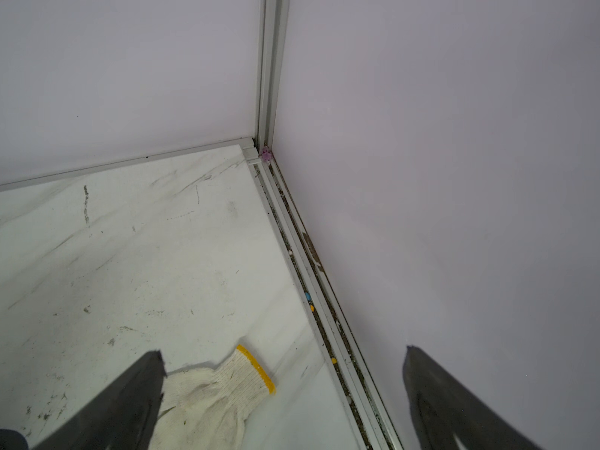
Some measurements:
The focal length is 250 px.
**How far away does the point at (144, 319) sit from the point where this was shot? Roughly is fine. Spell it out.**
Three hundred thirty-one millimetres.

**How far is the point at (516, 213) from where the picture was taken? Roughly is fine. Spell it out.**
One hundred seventy-three millimetres.

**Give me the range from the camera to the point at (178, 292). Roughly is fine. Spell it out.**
Three hundred fifty-six millimetres.

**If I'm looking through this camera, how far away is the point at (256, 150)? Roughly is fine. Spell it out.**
Five hundred twenty-nine millimetres.

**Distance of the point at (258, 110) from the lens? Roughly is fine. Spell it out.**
Four hundred ninety-two millimetres.

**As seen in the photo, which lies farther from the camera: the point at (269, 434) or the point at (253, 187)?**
The point at (253, 187).

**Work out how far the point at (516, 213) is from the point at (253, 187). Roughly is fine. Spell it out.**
Three hundred seventy-three millimetres.

